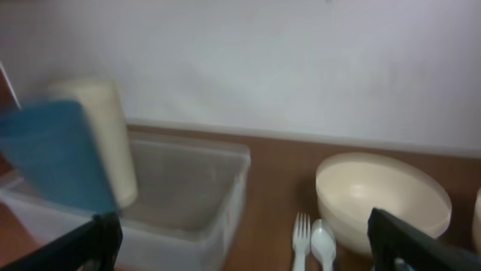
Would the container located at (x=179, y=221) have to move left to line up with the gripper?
no

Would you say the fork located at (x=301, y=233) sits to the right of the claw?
yes

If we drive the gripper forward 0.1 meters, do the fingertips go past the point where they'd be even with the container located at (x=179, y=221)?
no

